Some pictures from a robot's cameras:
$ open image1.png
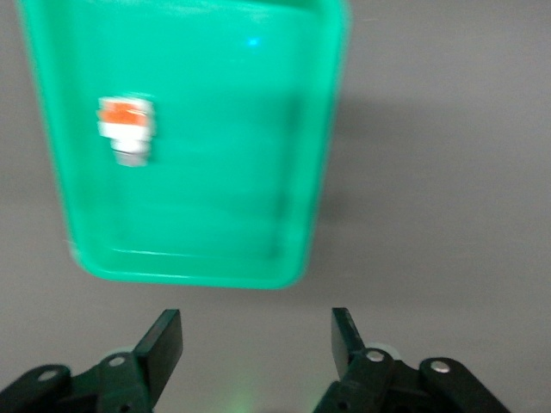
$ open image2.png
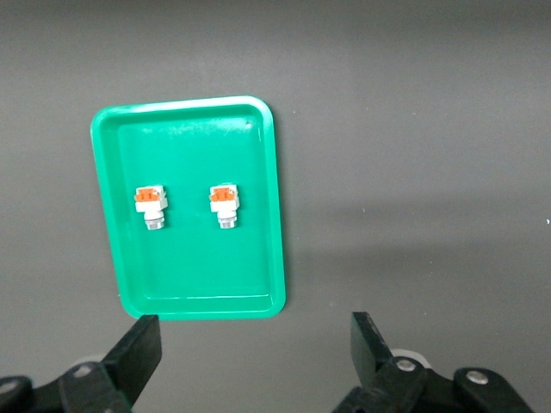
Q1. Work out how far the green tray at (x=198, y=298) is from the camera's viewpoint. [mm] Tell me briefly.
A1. From the lens, the green tray at (x=198, y=298) is about 549 millimetres away.

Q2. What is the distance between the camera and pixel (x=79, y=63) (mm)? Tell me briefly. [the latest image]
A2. Pixel (x=79, y=63) has a depth from the camera of 484 millimetres.

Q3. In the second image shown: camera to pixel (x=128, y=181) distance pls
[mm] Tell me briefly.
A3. The depth of pixel (x=128, y=181) is 517 millimetres.

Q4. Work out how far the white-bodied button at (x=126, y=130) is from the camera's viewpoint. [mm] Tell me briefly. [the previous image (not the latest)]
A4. Seen from the camera, the white-bodied button at (x=126, y=130) lies at a depth of 316 millimetres.

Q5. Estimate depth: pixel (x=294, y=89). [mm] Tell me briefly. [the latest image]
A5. In camera coordinates, pixel (x=294, y=89) has a depth of 470 millimetres.

